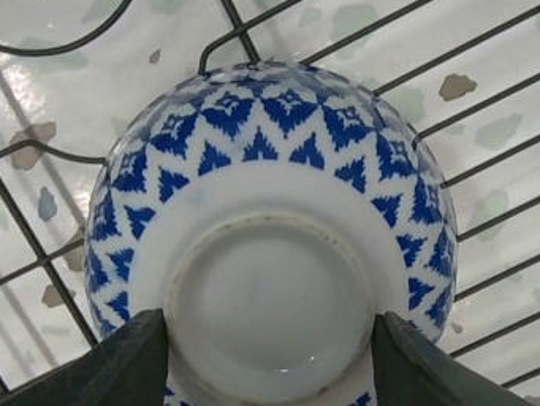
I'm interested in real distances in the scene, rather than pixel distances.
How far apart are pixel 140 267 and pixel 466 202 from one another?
4.81 inches

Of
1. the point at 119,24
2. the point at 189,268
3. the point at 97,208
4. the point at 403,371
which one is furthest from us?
the point at 119,24

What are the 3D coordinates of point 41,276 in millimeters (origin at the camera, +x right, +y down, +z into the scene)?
(-83, 27, 225)

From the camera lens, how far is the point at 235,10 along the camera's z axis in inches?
8.30

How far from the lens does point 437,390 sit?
9.4cm

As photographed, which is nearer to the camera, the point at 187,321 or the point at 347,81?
the point at 187,321

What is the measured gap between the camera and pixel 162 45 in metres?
0.21

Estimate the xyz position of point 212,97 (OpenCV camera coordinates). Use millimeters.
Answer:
(-14, -26, 156)

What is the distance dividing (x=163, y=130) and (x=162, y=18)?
0.235ft

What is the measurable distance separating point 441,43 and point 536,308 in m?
0.10

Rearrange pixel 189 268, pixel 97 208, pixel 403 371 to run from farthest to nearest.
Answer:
pixel 97 208
pixel 189 268
pixel 403 371

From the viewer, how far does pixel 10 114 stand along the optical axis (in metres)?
0.22

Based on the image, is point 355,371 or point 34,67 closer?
point 355,371

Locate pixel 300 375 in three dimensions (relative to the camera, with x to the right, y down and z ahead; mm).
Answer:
(7, 40, 144)

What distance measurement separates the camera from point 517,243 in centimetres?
22.1

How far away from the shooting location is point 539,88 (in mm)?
213

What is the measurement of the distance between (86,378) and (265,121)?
0.07 metres

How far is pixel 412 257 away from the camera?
0.507 ft

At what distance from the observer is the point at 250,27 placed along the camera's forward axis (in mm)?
212

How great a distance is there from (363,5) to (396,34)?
14 millimetres

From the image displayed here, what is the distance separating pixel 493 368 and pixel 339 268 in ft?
0.39

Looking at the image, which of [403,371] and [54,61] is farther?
[54,61]

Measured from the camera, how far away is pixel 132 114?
0.709ft
